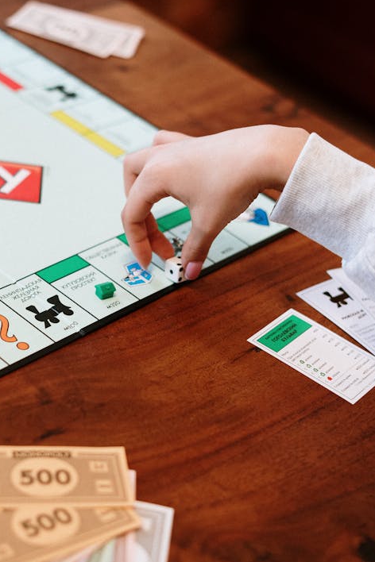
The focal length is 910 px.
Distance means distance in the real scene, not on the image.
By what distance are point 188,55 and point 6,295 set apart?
2.24ft

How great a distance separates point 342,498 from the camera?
84cm

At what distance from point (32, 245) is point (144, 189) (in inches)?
5.8

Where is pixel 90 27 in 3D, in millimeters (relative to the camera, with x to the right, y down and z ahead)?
(-161, -419, 1506)

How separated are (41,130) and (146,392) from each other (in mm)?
501

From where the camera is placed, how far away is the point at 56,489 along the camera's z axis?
787 mm

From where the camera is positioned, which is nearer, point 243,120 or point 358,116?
point 243,120

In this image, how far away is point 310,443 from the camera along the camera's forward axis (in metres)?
0.88

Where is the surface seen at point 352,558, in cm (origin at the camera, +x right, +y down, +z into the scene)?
(14, 24, 79)

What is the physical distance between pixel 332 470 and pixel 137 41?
0.89 meters

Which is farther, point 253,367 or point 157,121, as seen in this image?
point 157,121

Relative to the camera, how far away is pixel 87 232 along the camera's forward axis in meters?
1.09

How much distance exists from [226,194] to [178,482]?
1.11 ft

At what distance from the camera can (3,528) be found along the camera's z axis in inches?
29.4

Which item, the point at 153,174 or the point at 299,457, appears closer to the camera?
the point at 299,457

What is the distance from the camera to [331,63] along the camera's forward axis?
3148mm

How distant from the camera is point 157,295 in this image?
1.03 metres

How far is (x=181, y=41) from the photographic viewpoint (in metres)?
1.54

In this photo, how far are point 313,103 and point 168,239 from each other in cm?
221

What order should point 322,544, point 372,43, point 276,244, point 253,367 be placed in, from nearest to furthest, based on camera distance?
point 322,544
point 253,367
point 276,244
point 372,43

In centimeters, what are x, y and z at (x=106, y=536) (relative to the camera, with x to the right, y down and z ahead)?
(-7, 21, 76)

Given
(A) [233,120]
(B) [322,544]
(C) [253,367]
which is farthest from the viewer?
(A) [233,120]

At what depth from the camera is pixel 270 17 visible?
3316mm
